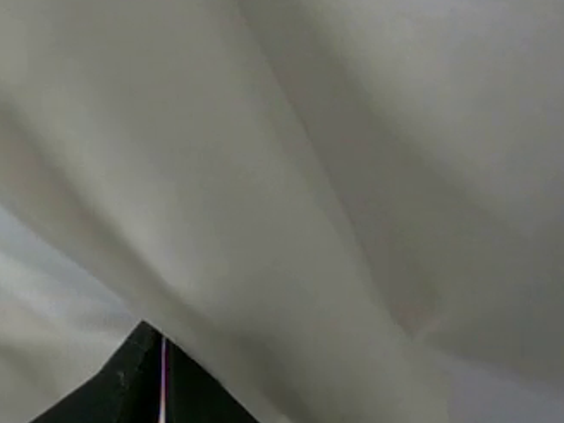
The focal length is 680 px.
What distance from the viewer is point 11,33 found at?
10.8 cm

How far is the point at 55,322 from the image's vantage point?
0.171 m

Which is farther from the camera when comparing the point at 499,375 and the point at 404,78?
the point at 499,375

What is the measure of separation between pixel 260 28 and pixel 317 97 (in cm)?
1.4

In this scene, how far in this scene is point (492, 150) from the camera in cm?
9.8

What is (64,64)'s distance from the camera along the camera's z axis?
0.108 metres

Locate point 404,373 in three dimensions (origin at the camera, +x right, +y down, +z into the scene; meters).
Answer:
(0.023, 0.031, 0.130)

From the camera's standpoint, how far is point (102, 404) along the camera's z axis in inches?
3.56

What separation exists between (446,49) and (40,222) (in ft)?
0.243

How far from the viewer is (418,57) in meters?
0.096

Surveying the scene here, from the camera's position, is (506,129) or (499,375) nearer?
(506,129)

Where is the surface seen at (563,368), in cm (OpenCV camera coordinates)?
(4.5, 2.6, 11.5)

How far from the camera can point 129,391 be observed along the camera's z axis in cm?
9.6

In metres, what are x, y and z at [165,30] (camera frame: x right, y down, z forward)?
(-0.018, -0.028, 0.105)

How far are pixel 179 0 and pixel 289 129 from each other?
0.027 metres

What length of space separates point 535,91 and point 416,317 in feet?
0.160

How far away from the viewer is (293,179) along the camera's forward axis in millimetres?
114

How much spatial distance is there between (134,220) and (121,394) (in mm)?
32

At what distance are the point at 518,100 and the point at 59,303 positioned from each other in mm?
119

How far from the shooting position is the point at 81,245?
11.9 cm
